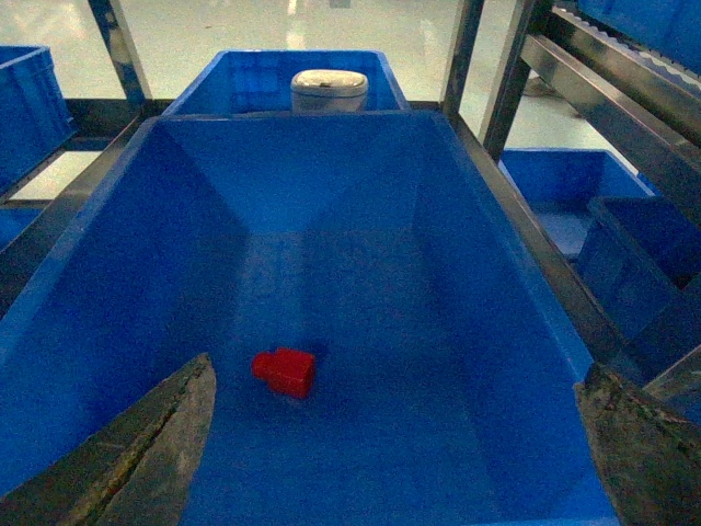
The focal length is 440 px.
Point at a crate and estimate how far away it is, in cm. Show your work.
Position in the image: (37, 125)
Opposite edges: (37, 47), (37, 164)
Size in pixels = 164 − 47 = 117 px
Real size ≈ 22.2 cm
Depth = focal length × real size ÷ size in pixels = 440 × 22.2 ÷ 117 = 83.5 cm
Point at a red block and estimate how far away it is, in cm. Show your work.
Position in the image: (288, 372)
Opposite edges: (252, 362), (312, 377)
Size in pixels = √((312 − 252)² + (377 − 362)²) = 62 px
Real size ≈ 6.1 cm
Depth = focal length × real size ÷ size in pixels = 440 × 6.1 ÷ 62 = 43.3 cm
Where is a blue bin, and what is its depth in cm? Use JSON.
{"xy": [242, 81], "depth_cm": 91.1}
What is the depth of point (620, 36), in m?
0.80
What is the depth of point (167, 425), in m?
0.08
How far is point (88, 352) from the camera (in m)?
0.33
